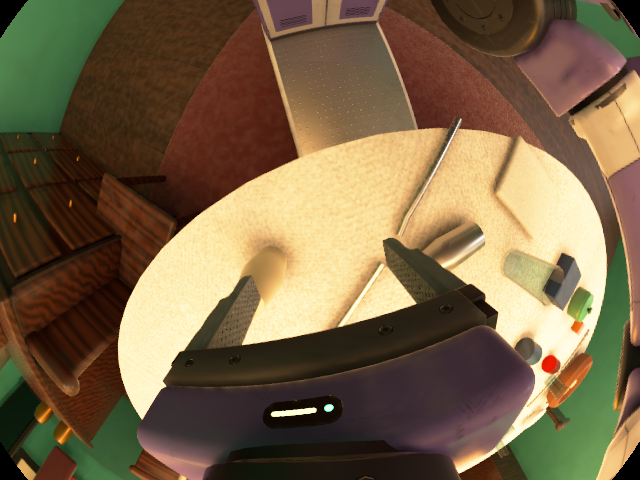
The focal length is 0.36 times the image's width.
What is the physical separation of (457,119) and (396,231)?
8.30 inches

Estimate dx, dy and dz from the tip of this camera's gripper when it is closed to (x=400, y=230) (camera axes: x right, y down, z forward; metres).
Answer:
(0.121, -0.040, 0.141)

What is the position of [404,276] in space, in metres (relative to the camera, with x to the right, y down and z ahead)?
(0.054, 0.023, 0.137)

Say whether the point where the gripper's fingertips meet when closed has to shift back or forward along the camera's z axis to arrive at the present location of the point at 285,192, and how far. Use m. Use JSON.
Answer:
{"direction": "forward", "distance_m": 0.138}

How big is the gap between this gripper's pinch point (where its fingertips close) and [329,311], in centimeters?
21.4

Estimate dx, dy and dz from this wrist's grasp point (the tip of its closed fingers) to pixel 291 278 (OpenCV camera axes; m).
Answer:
(-0.045, 0.036, 0.173)

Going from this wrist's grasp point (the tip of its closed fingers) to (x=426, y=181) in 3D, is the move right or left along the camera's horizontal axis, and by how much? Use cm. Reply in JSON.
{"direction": "right", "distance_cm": 15.9}

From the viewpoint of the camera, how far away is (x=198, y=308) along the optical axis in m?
0.374

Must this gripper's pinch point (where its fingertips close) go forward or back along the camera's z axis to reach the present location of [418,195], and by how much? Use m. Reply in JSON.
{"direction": "forward", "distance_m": 0.128}

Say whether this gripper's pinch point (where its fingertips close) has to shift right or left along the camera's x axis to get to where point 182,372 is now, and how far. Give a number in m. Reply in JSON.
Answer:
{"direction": "left", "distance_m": 0.049}

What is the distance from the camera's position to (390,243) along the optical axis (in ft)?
0.541

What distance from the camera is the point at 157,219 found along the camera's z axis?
2.090ft

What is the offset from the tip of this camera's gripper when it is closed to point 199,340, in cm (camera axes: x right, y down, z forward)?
(-6.2, 2.7, -8.5)

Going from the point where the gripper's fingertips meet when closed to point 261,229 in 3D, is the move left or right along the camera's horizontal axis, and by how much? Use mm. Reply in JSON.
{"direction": "left", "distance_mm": 88}

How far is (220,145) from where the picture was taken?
0.981 metres

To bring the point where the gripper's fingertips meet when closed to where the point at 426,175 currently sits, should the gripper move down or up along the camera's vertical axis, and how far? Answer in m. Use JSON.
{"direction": "up", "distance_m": 0.122}

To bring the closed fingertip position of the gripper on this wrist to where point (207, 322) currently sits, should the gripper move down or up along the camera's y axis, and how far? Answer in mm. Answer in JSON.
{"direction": "down", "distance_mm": 23}

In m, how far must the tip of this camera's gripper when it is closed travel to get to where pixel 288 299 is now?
0.204
